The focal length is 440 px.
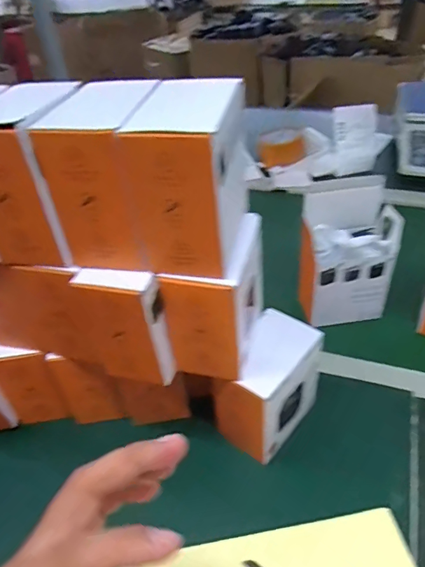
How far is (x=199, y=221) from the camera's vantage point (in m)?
0.304

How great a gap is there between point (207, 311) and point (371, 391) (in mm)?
264

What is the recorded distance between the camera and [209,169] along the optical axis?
0.277 m

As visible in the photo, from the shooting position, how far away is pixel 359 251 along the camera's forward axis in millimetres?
539

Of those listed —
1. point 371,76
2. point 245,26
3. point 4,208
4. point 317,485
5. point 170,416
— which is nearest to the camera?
point 4,208

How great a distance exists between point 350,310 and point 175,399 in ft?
0.861

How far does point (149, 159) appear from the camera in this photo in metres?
0.276

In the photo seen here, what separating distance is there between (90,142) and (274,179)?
0.649 m

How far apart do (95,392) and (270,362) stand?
0.187 meters

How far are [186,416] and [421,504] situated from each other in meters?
0.245

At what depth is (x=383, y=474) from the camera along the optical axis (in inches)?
17.20

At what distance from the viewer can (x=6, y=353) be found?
1.420 ft

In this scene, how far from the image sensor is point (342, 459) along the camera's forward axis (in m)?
0.454

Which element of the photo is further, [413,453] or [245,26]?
[245,26]

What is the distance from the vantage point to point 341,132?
33.78 inches

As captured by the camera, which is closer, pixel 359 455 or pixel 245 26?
pixel 359 455

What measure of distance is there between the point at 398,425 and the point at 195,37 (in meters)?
2.015

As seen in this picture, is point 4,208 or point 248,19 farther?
point 248,19

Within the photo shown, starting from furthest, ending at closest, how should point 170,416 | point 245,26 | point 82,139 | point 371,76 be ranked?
point 245,26, point 371,76, point 170,416, point 82,139

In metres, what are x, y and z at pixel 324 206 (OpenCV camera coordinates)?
(0.138, -0.095, 0.543)

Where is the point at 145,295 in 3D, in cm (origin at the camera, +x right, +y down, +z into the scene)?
(-5.1, 0.9, 33.5)

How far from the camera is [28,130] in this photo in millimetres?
286

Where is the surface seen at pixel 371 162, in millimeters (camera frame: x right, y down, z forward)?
(312, -236, 867)
